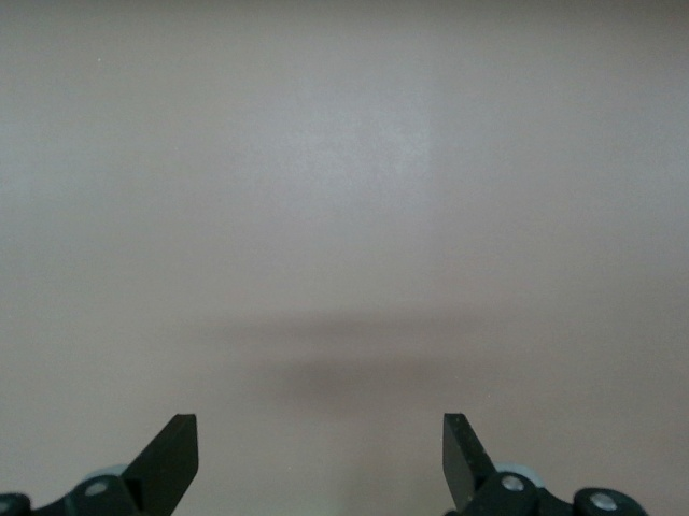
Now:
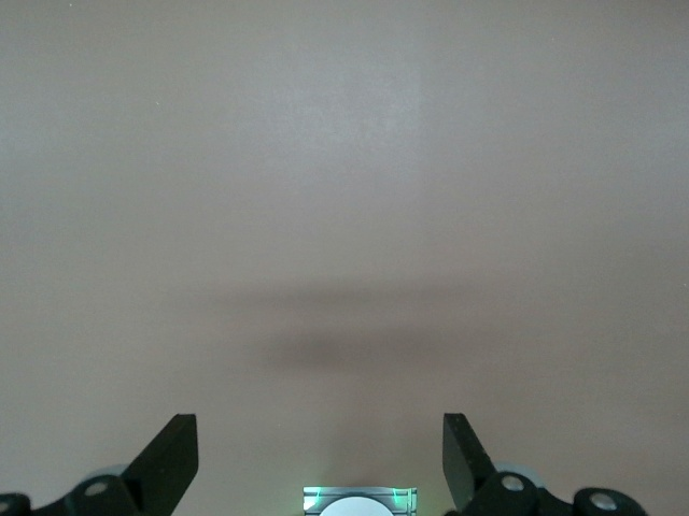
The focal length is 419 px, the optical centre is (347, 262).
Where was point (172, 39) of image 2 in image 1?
[193, 88]
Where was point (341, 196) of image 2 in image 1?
[353, 236]
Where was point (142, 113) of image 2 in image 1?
[161, 157]
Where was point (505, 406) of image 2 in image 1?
[519, 448]
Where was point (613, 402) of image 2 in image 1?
[630, 444]
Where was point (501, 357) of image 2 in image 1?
[514, 397]
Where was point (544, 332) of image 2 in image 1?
[556, 371]
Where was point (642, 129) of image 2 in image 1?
[645, 171]
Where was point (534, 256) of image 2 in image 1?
[544, 295]
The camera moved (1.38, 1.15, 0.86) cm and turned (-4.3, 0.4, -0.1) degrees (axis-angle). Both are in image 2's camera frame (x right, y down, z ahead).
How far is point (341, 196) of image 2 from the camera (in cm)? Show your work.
In image 1: (353, 236)
Lens distortion: small
Corrected for the turn = (353, 236) rotated by (4.3, -0.4, 0.1) degrees = (350, 204)
Shift in x = 350 - 341 = 9 px, too small to triangulate
Depth: about 62.2 cm
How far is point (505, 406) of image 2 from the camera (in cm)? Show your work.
In image 1: (519, 448)
Lens distortion: small
Corrected for the turn = (519, 448) rotated by (4.3, -0.4, 0.1) degrees = (510, 411)
Shift in x = 510 - 505 = 5 px, too small to triangulate
Depth: about 68.4 cm
